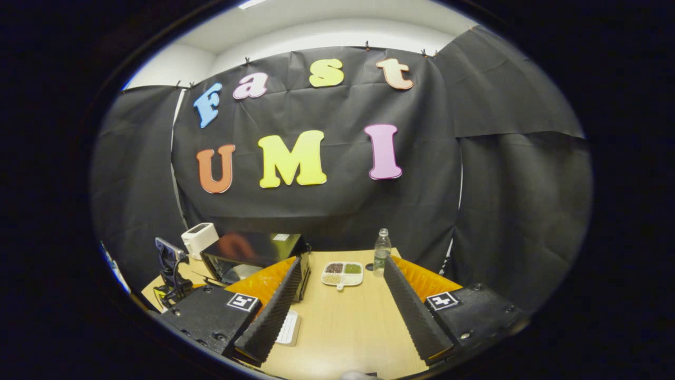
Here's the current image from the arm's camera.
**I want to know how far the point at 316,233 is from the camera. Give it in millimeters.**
868

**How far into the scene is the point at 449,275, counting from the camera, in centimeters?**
80.6

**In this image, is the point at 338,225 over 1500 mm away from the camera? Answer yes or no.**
no

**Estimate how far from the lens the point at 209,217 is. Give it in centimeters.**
88.5

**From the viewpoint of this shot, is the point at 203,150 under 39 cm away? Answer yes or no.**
no

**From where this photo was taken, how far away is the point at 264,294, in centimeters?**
8.1

